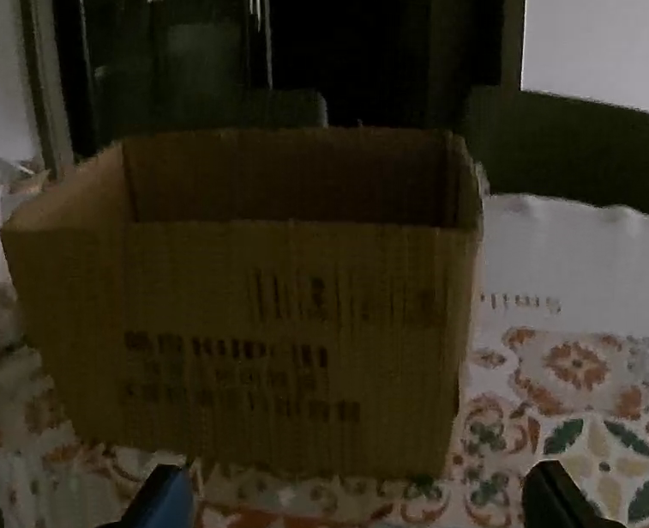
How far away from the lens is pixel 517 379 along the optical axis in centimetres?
33.5

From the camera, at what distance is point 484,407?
1.028 feet

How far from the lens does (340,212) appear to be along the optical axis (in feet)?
1.149

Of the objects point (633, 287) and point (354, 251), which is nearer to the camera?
point (354, 251)

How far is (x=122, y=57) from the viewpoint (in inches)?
62.34

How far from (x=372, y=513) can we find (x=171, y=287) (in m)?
0.151

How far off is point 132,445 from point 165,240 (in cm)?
15.1

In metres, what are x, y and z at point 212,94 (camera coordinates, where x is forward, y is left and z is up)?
(1.600, 0.357, 0.541)

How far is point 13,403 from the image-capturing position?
33.3cm

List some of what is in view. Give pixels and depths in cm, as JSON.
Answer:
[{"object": "open cardboard box", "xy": [255, 324], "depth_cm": 22.8}]

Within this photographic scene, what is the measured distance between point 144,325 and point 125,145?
0.167 m

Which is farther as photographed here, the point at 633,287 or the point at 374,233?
the point at 633,287

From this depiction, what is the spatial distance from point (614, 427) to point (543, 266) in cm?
21.3

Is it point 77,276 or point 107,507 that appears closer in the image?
point 77,276

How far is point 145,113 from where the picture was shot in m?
1.672

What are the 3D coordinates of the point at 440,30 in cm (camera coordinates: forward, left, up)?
(145.9, -33.4, 71.0)

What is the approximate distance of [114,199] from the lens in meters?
0.343

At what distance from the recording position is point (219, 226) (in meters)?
0.207
